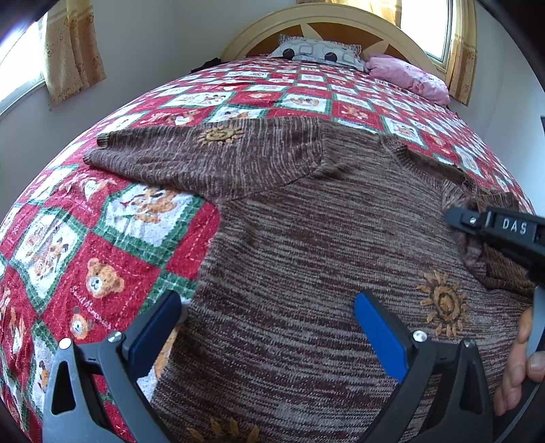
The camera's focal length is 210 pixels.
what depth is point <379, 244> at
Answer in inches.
4.8 in.
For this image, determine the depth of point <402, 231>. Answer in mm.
130 mm.
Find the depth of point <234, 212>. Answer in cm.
13.4 cm.
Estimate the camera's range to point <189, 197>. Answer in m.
0.151 m.
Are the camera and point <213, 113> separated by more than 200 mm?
Yes.
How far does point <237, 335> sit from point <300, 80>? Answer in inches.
24.6 in.
